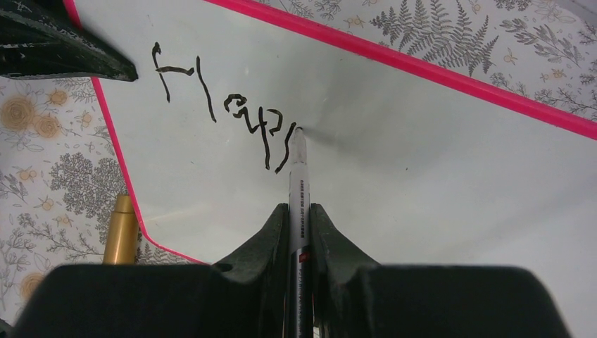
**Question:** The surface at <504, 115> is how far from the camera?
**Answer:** 13.6 centimetres

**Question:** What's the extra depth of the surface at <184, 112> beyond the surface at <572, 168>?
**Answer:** 4.8 centimetres

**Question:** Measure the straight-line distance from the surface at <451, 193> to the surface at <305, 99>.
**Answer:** 10.1 centimetres

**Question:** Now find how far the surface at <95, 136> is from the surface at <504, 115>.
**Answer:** 42.5 centimetres

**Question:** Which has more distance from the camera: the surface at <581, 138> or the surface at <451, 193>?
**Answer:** The surface at <451, 193>

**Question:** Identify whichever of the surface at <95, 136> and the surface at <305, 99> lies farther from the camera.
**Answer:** The surface at <95, 136>

